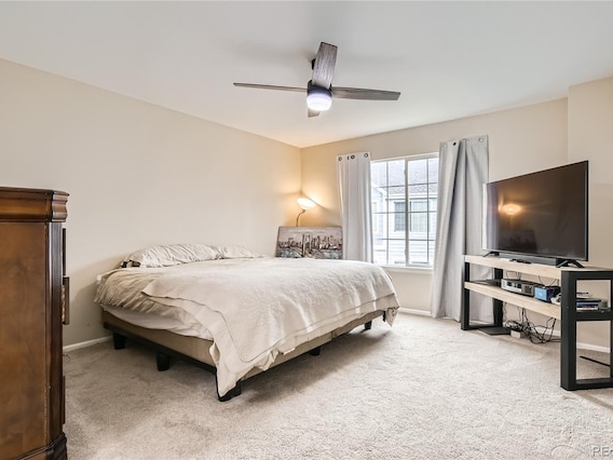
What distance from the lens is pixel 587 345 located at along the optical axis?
2.92m

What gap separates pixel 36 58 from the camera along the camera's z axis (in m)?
2.64

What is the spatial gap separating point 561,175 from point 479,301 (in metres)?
1.77

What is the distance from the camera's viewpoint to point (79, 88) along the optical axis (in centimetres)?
304

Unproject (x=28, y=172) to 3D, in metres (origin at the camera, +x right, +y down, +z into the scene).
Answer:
(-2.26, -0.47, 2.76)

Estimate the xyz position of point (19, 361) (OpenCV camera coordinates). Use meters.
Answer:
(-1.04, 0.48, 1.24)

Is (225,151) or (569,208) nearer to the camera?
(569,208)

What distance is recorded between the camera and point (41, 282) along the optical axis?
4.23 ft

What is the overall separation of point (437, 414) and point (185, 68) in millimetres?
3090

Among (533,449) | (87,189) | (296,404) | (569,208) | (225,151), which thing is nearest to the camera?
(533,449)

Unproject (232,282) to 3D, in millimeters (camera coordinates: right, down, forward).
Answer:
(-491, 349, 2225)

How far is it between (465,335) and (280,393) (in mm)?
2134

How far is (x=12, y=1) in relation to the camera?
198cm

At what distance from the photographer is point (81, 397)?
2122 mm

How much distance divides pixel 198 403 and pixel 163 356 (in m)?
0.64

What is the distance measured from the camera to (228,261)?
3.63 meters

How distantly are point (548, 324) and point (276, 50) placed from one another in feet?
12.0

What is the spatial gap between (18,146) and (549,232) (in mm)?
4299

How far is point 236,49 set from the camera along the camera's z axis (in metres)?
2.45

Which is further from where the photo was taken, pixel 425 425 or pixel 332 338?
pixel 332 338

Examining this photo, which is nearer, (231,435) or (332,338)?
(231,435)

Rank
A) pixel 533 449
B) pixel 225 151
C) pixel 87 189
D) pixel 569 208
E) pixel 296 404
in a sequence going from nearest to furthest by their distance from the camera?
pixel 533 449
pixel 296 404
pixel 569 208
pixel 87 189
pixel 225 151

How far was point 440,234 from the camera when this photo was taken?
13.1 feet
